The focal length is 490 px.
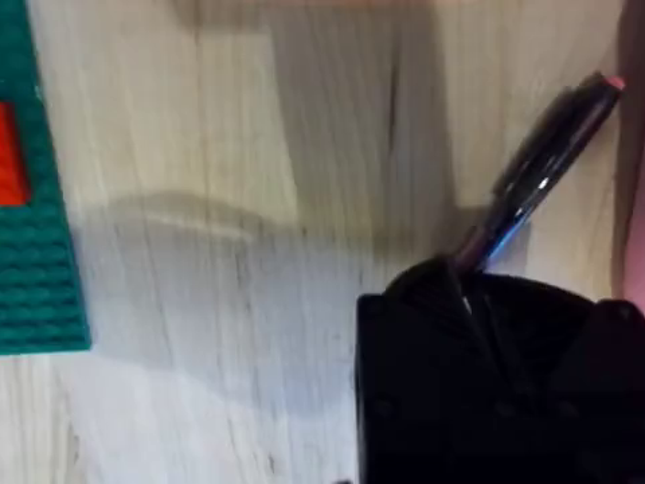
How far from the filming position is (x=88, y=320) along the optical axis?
0.646 ft

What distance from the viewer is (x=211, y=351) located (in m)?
0.208

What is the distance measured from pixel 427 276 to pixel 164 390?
124 millimetres

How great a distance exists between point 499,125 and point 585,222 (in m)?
0.060

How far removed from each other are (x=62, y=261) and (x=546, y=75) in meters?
0.191

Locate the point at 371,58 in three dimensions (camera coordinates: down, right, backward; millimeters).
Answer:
(-64, 17, -170)

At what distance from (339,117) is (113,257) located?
0.099 meters

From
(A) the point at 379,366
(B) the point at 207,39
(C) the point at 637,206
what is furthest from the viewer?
(C) the point at 637,206

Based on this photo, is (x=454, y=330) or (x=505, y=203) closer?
(x=454, y=330)

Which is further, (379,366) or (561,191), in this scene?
(561,191)

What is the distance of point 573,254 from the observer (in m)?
0.208

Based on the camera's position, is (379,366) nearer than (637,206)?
Yes

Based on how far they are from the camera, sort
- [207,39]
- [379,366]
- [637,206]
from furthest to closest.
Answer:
1. [637,206]
2. [207,39]
3. [379,366]

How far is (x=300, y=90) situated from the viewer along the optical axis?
172 millimetres

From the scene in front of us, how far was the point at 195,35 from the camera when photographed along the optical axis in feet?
0.533

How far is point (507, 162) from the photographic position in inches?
7.41

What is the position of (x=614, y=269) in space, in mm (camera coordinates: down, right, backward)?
(12, 131, -213)

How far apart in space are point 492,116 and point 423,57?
1.37 inches

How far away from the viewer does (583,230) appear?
20.4 cm

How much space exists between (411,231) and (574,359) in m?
0.081

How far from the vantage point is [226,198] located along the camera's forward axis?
184 mm

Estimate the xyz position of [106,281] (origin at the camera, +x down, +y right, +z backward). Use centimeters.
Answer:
(1.5, -8.2, -19.2)

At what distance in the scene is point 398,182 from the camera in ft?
0.615
